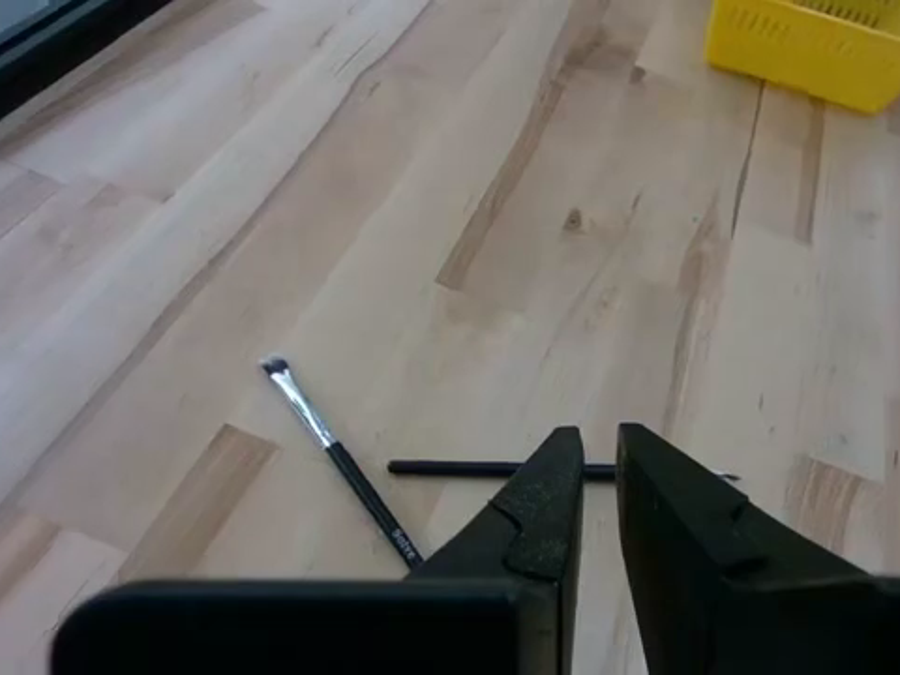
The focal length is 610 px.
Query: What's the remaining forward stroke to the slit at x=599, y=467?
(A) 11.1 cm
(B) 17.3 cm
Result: (A) 11.1 cm
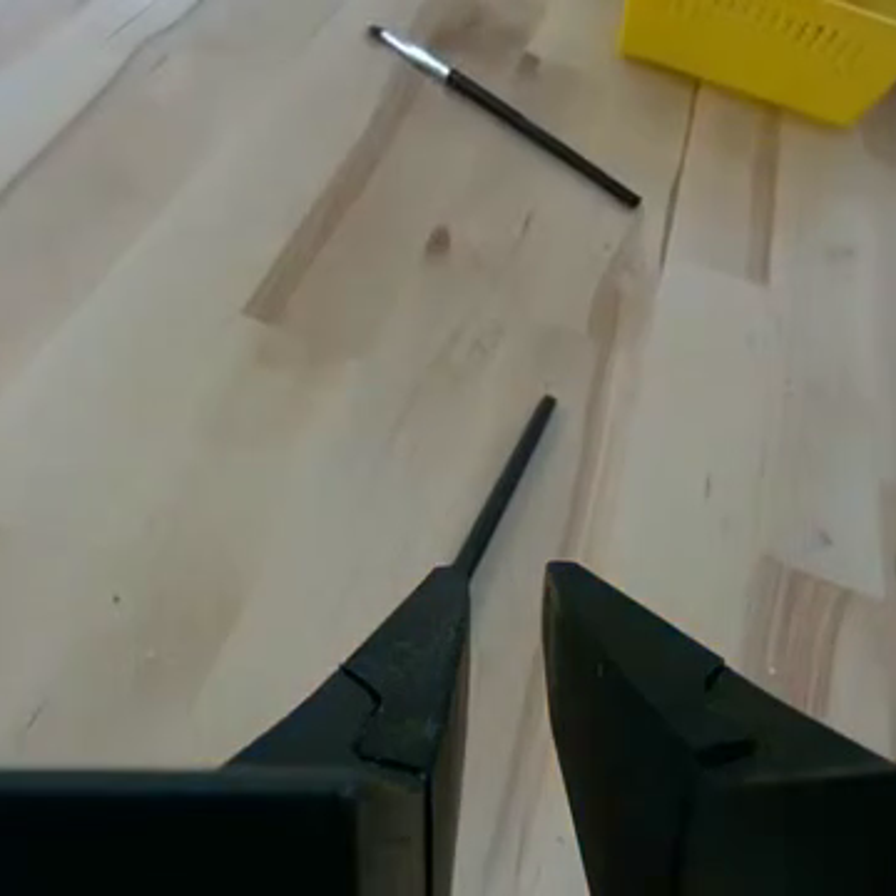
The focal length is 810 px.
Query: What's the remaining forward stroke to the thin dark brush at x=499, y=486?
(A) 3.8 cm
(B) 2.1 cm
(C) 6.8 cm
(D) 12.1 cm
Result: (D) 12.1 cm
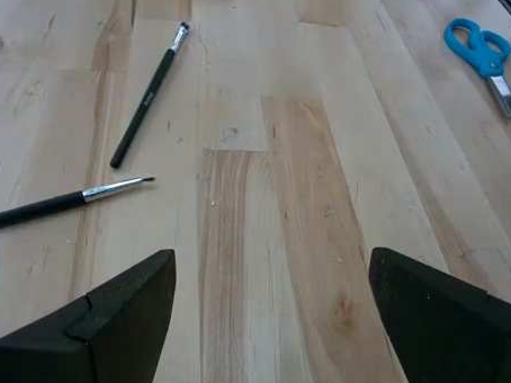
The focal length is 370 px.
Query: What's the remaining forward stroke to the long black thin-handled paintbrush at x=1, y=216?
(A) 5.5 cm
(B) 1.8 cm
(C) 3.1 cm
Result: (A) 5.5 cm
